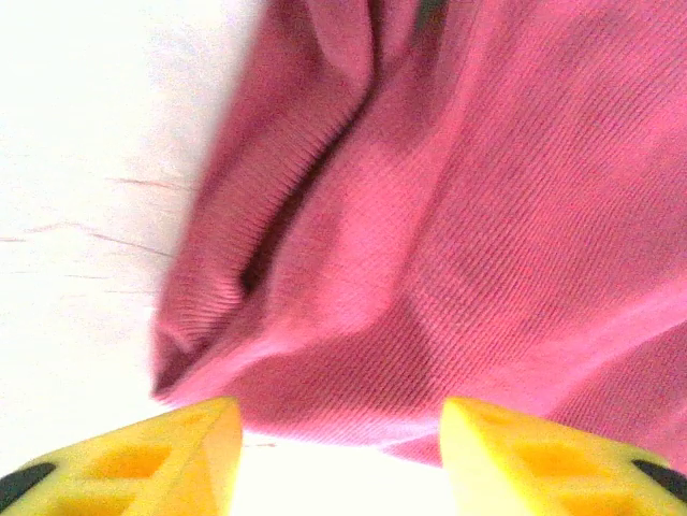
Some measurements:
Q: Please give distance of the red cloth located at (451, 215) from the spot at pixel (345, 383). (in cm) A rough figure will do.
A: around 6 centimeters
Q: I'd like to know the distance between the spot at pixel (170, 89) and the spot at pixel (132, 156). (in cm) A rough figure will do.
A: around 2 centimeters
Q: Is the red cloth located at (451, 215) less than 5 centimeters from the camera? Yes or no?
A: no
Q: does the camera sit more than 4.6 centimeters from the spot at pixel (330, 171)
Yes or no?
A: yes
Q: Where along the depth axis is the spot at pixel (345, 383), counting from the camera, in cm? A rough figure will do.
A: around 12 centimeters
